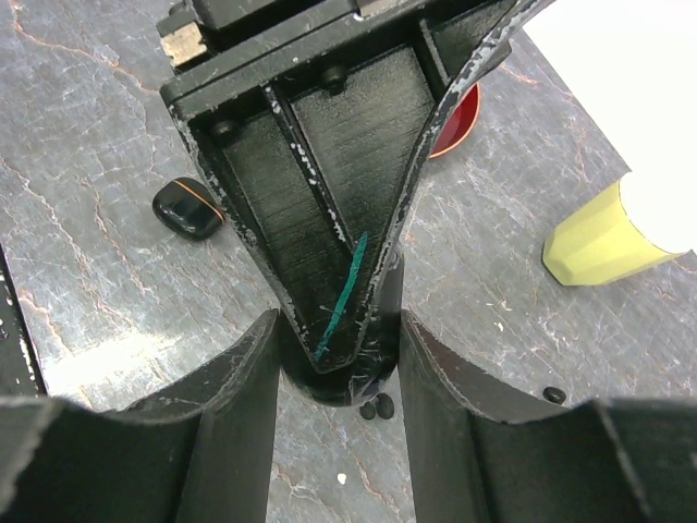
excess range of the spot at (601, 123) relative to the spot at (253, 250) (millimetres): 494
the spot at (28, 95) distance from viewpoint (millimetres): 350
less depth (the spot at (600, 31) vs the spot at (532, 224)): spot at (532, 224)
